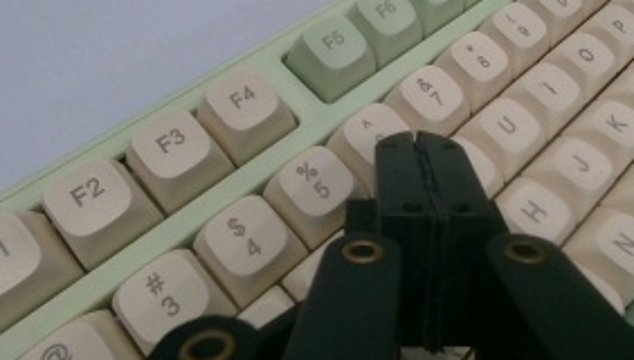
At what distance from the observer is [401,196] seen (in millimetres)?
78

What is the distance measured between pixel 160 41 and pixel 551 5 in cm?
13.3

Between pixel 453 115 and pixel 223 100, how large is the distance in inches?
2.20

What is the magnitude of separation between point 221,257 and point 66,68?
0.369 ft

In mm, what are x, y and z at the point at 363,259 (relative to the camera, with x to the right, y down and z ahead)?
(7, 11, 69)

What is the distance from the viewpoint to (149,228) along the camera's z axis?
110 millimetres

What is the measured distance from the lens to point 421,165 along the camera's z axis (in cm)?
8.7

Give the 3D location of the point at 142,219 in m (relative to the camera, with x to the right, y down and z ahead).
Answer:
(-0.037, 0.008, 0.108)

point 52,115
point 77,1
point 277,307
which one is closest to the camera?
point 277,307

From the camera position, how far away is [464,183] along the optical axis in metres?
0.080

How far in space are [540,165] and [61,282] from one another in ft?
0.359

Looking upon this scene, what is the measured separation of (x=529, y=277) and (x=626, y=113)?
87mm

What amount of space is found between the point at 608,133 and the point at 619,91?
0.057 feet

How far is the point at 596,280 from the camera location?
0.332ft

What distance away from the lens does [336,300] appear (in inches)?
2.43

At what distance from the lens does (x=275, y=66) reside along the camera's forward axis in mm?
131

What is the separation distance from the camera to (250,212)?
105 mm

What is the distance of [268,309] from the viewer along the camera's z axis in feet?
0.324

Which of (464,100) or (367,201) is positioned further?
(464,100)

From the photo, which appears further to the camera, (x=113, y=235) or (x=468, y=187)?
(x=113, y=235)

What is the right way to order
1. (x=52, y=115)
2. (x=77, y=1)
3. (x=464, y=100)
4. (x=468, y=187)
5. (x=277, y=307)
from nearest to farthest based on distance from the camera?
1. (x=468, y=187)
2. (x=277, y=307)
3. (x=464, y=100)
4. (x=52, y=115)
5. (x=77, y=1)

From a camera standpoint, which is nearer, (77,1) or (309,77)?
(309,77)

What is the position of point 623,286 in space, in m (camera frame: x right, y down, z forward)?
(0.066, 0.023, 0.100)
